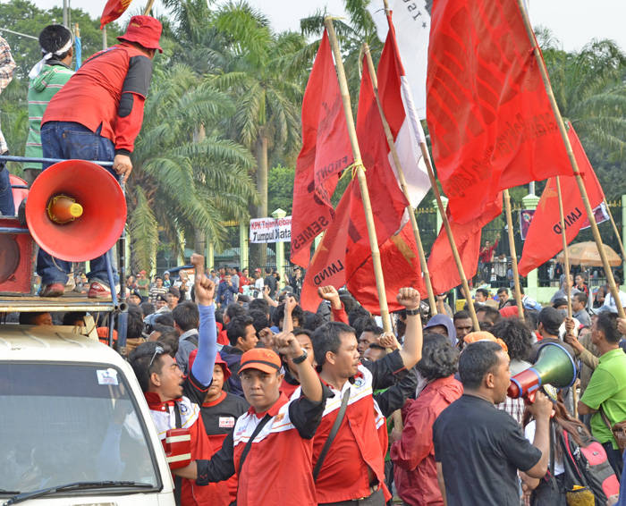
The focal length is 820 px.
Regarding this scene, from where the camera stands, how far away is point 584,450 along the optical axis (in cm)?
465

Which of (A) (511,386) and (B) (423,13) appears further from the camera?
(B) (423,13)

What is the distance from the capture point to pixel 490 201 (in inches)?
263

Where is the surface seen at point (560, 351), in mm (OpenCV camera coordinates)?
(1239, 495, 4086)

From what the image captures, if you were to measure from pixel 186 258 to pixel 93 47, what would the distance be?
1909 centimetres

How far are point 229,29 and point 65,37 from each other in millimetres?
23495

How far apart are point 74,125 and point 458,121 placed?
3236 millimetres

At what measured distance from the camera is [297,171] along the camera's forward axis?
7.77 meters

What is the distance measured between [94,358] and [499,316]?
581cm

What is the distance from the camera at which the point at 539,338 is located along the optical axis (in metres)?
7.52

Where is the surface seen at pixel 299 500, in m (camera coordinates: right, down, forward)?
(-0.06, 1.13, 3.74)

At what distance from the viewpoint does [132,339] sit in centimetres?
694

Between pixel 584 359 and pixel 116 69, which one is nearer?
pixel 116 69

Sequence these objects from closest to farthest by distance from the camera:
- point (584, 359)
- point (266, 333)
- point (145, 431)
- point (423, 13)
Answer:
1. point (145, 431)
2. point (266, 333)
3. point (584, 359)
4. point (423, 13)

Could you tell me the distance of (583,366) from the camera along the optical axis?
6820 millimetres

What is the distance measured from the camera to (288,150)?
99.1ft

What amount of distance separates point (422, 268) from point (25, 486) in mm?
4186

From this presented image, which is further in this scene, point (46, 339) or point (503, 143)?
point (503, 143)

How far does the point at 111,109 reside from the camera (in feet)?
16.3

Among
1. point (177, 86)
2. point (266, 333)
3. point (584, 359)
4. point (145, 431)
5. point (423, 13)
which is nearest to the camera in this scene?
point (145, 431)

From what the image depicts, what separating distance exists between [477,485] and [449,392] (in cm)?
113

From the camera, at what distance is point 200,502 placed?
4.34 metres

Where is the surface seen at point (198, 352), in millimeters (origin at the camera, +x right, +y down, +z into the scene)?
(-656, 569, 4656)
